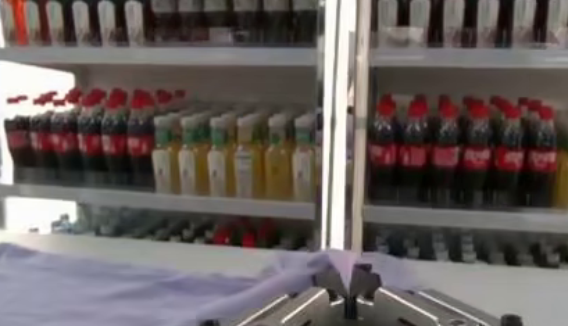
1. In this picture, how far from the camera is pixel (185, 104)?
about 139.7cm
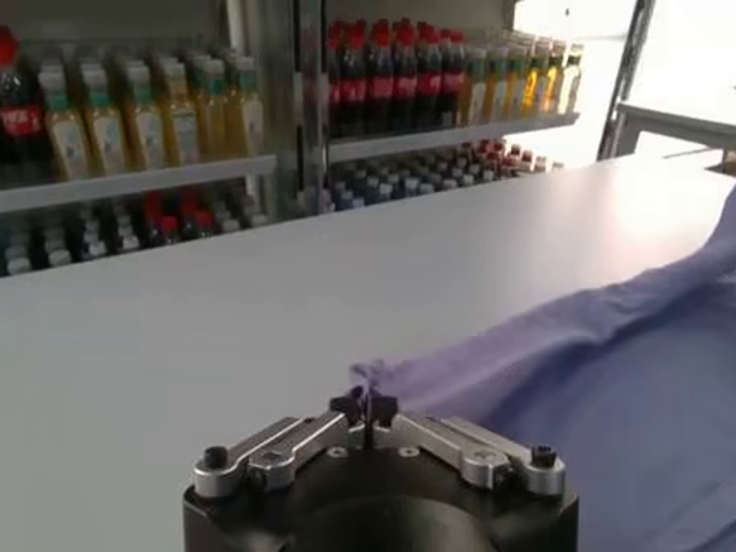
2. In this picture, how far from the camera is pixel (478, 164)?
about 157.3cm
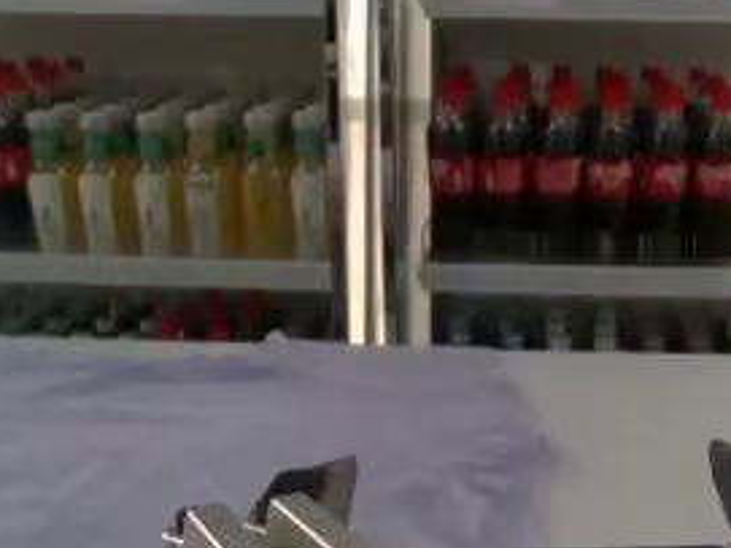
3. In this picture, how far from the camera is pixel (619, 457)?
about 44.3cm
